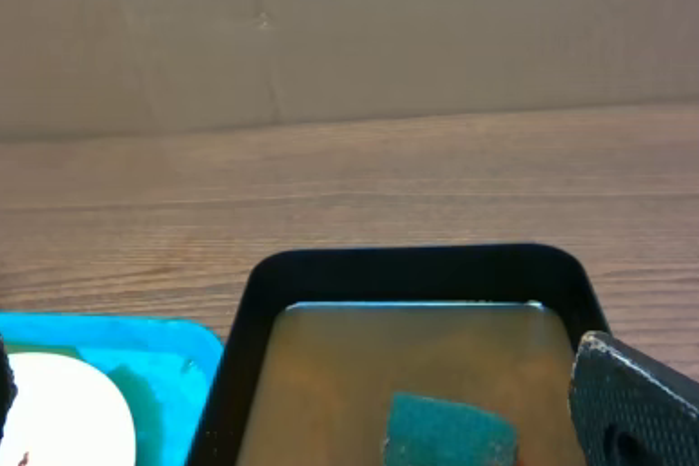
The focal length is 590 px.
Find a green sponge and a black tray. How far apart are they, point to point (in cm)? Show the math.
Green sponge: at (450, 439), depth: about 24.2 cm
Black tray: at (486, 273), depth: about 34.5 cm
Difference in the image plane: about 6.9 cm
Depth difference = 34.5 - 24.2 = 10.3 cm
Total distance = sqrt(difference in the image plane^2 + depth difference^2) = sqrt(6.9^2 + 10.3^2) = 12.4 cm
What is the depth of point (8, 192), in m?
0.614
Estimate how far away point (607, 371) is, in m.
0.082
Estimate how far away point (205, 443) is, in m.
0.257
